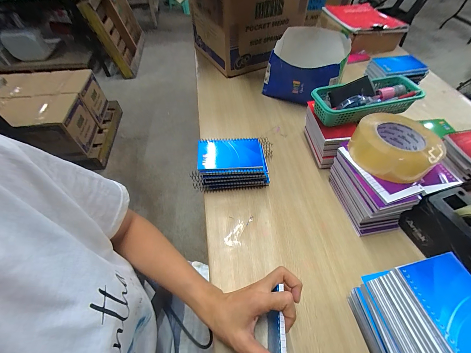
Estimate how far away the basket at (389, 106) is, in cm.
46.9
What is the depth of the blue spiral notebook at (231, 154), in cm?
46.8
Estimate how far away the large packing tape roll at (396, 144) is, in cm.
39.2
